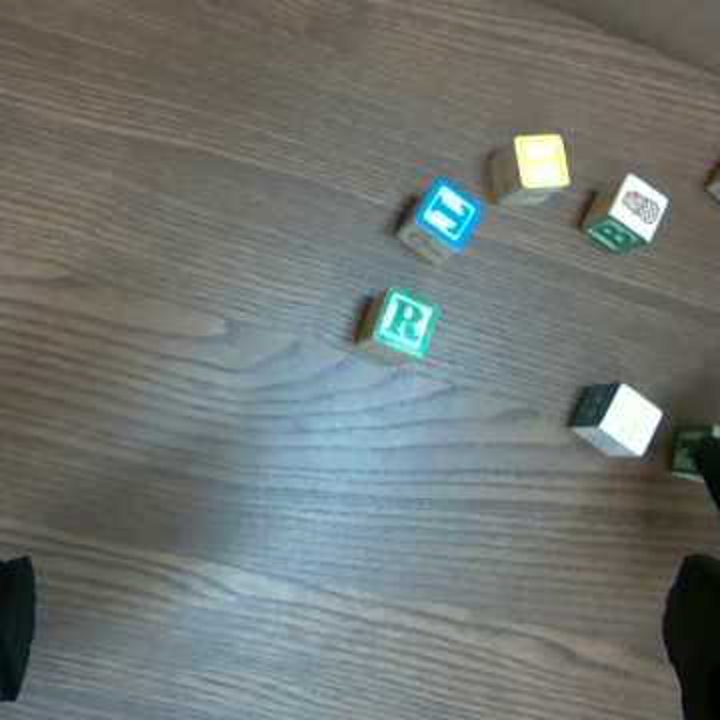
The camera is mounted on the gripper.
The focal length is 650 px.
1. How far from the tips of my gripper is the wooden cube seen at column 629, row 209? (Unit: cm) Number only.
35.1
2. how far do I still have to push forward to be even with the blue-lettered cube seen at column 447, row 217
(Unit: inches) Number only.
10.8
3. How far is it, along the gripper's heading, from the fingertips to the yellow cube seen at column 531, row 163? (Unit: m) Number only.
0.302
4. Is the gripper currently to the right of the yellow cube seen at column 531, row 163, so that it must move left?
No.
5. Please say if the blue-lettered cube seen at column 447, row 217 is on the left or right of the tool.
right
